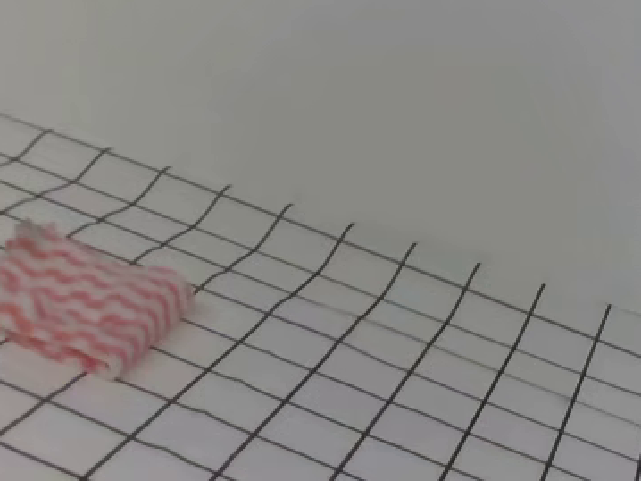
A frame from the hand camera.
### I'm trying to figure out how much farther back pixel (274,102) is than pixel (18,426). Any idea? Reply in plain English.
Depth-wise, pixel (274,102) exceeds pixel (18,426) by 24.7 cm.

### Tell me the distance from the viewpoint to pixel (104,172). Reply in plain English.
From the lens, pixel (104,172) is about 81.3 cm away.

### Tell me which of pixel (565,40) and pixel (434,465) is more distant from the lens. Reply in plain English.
Of pixel (565,40) and pixel (434,465), the one with the larger depth is pixel (565,40).

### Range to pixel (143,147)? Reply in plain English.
The range from the camera to pixel (143,147) is 84.3 cm.

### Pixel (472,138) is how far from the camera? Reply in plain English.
Pixel (472,138) sits 75.6 cm from the camera.

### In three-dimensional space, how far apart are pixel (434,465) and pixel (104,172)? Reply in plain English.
The actual distance between pixel (434,465) and pixel (104,172) is close to 35.7 cm.

